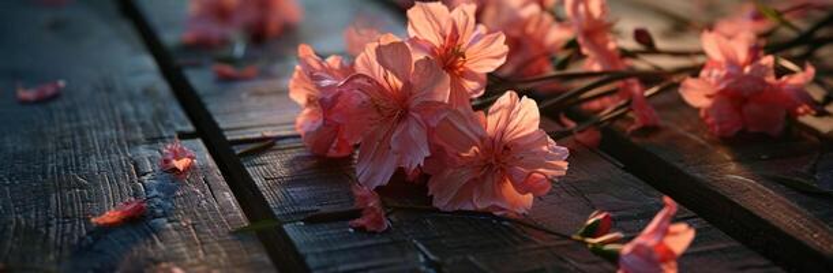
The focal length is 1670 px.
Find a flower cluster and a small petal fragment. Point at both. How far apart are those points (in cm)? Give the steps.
Flower cluster: at (745, 88), depth ≈ 53.9 cm
Small petal fragment: at (122, 213), depth ≈ 45.7 cm
Gap in the image plane ≈ 19.0 cm
Depth gap = 53.9 − 45.7 = 8.2 cm
Distance = √(gap in the image plane² + depth gap²) = √(19.0² + 8.2²) = 20.7 cm
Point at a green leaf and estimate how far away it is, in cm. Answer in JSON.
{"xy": [258, 225], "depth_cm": 44.1}
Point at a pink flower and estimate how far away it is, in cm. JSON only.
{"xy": [393, 108], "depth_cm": 47.6}
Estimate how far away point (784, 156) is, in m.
0.53
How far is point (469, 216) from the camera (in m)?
0.46
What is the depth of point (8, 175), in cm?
49.9
